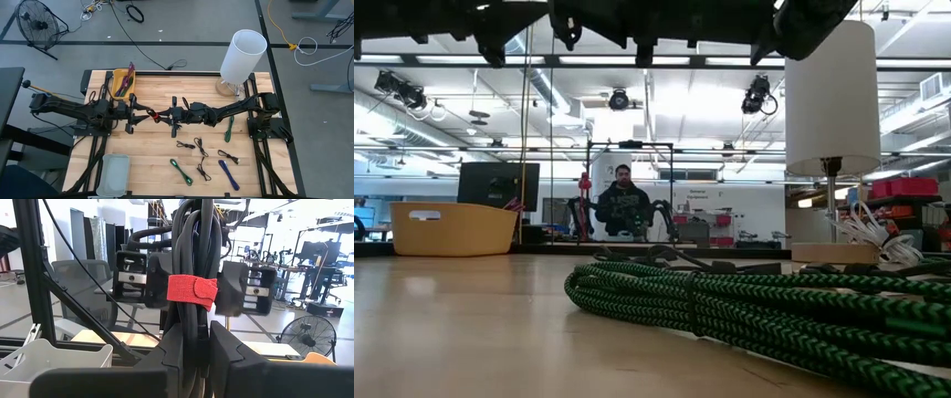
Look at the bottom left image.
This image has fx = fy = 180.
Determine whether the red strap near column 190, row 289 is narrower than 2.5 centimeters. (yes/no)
Yes
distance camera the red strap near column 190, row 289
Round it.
9 centimeters
